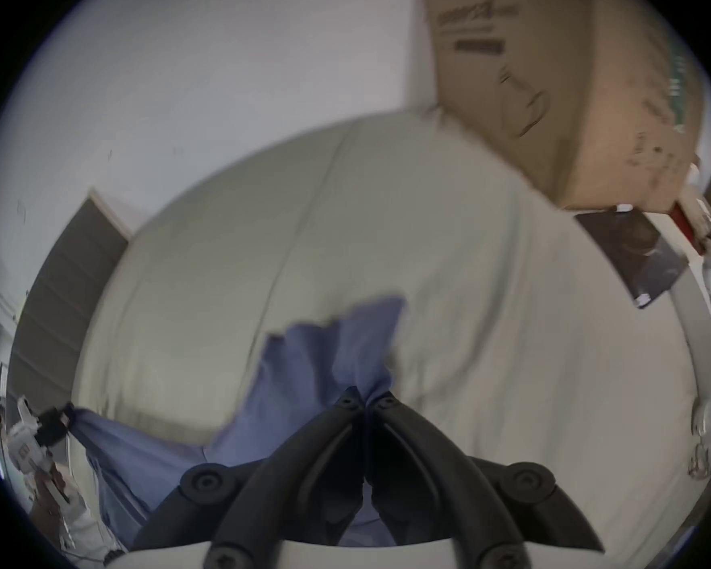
[INFO] the point at (463,266) range from camera: 21.8 cm.
[INFO] extra depth of the point at (411,162) over the point at (421,216): 8.7 cm.
[INFO] Distance (the point at (538,227), the point at (411,162)): 23.9 cm.
[INFO] greater camera distance (the point at (538,227), the point at (505,195)): The point at (505,195).
[INFO] the point at (504,447) vs the point at (508,280) nearer: The point at (504,447).
[INFO] Euclidean distance the point at (421,216) to the point at (504,447): 26.2 cm.
